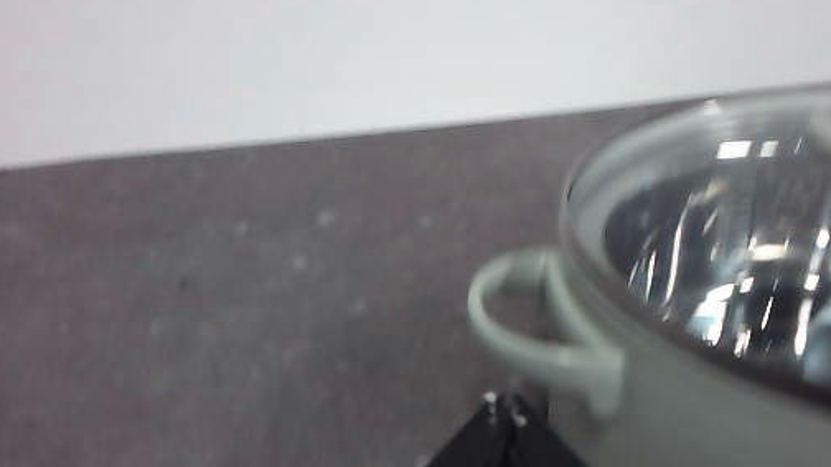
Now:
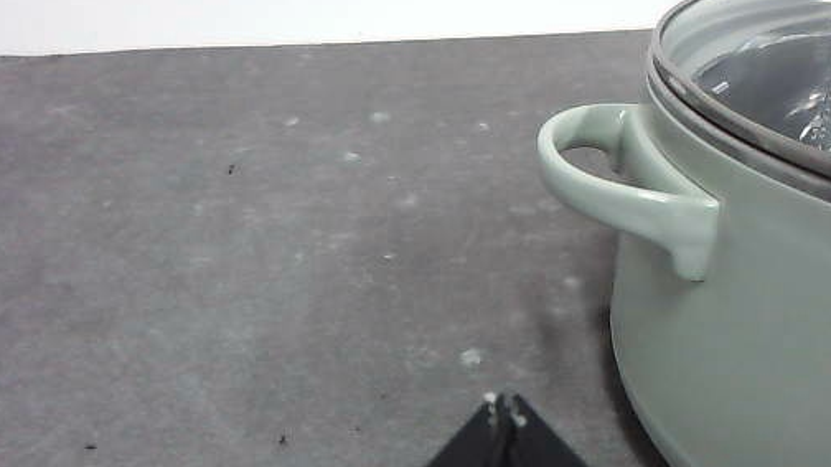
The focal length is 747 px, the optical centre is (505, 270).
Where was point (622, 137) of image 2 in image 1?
[542, 285]
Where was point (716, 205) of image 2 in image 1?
[620, 358]
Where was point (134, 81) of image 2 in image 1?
[82, 192]
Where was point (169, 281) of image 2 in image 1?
[130, 408]
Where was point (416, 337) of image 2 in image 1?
[370, 451]
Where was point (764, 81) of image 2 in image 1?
[666, 210]
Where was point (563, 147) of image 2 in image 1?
[490, 298]
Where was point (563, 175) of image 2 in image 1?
[489, 335]
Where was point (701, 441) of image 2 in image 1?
out of view
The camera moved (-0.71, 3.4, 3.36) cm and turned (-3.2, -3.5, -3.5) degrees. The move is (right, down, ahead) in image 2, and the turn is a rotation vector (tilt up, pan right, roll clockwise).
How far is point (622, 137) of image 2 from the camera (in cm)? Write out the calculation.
In image 1: (542, 285)
Lens distortion: small
Without the rotation = (542, 285) rotated by (3.2, 3.5, 3.5) degrees = (588, 247)
Parallax in y = 247 - 137 = 110 px
Pixels from centre = 247 - 270 = -23 px
Depth = (focal length * move down - pixels from centre * move ahead) / parallax = (747 * 3.4 - (-23) * 3.36) / 110 = (2539.8 - (-77.28)) / 110 = 2617.08 / 110 = 23.8 cm
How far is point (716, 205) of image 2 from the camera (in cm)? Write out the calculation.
In image 1: (620, 358)
Lens distortion: small
Without the rotation = (620, 358) rotated by (3.2, 3.5, 3.5) degrees = (662, 325)
Parallax in y = 325 - 205 = 120 px
Pixels from centre = 325 - 270 = 55 px
Depth = (focal length * move down - pixels from centre * move ahead) / parallax = (747 * 3.4 - 55 * 3.36) / 120 = (2539.8 - 184.8) / 120 = 2355 / 120 = 19.6 cm
